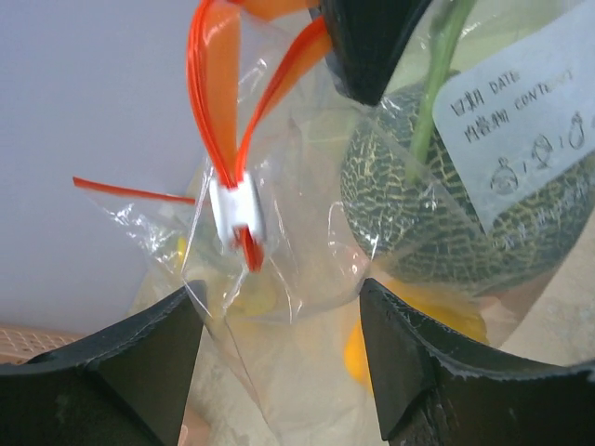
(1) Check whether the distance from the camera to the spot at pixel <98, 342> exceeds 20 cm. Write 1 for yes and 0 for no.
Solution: 0
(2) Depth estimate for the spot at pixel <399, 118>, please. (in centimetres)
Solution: Depth: 14.3 cm.
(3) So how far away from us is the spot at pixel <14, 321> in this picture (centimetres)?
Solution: I'd estimate 57.7 cm.
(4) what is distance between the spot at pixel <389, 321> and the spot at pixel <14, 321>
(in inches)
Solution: Best guess: 27.3 in.
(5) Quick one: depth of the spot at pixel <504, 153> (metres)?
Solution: I'd say 0.134 m.
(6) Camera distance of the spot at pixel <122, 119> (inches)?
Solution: It's roughly 25.1 in from the lens.
